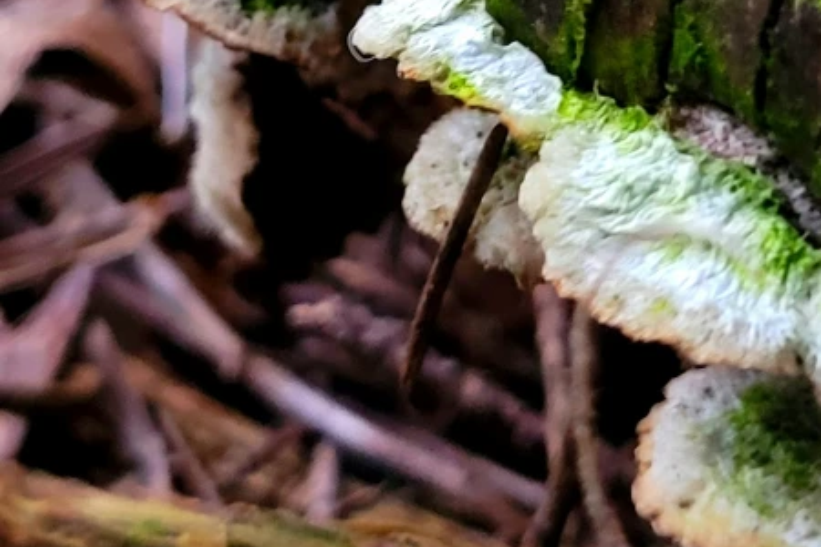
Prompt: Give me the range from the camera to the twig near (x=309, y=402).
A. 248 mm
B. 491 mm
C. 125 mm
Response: A

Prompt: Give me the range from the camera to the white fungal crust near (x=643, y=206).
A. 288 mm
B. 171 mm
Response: B

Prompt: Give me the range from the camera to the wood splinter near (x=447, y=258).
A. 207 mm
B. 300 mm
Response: A

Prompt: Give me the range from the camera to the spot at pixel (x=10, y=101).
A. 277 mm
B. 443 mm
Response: A

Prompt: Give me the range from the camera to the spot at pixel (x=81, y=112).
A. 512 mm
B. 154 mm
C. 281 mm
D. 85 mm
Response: C

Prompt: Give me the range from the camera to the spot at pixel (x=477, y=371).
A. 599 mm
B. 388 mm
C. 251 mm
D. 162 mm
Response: C

